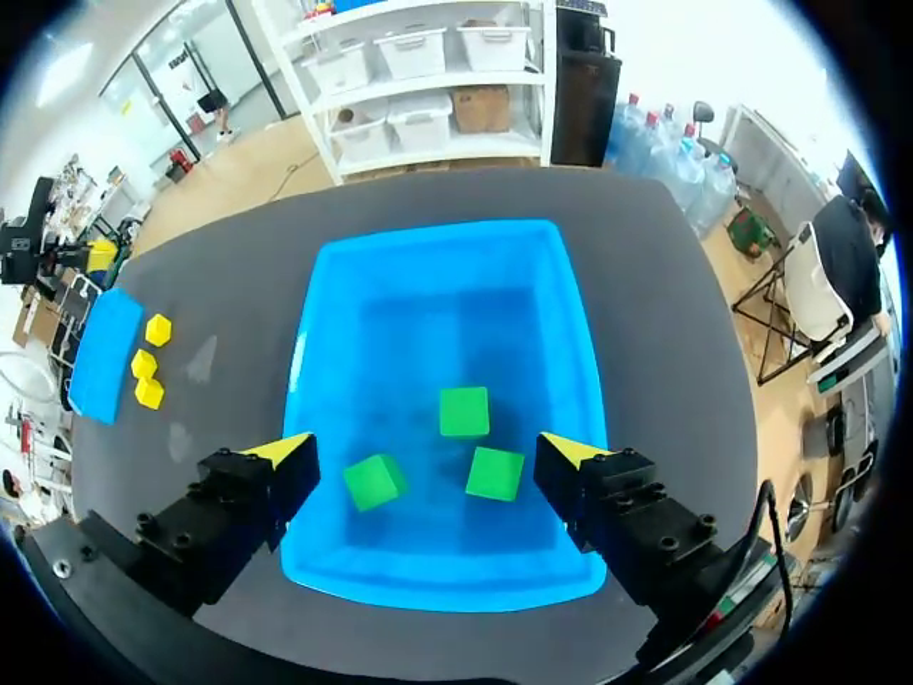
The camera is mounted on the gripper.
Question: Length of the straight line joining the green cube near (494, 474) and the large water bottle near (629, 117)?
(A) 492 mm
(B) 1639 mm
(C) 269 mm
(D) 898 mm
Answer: B

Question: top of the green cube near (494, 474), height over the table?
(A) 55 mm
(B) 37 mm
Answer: B

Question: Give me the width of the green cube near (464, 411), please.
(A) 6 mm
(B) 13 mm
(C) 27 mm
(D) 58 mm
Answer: C

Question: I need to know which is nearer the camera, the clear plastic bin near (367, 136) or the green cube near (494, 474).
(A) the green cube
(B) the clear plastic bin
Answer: A

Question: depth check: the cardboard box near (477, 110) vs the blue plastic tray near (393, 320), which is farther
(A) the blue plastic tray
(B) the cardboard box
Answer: B

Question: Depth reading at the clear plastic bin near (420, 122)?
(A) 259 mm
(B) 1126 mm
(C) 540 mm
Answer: B

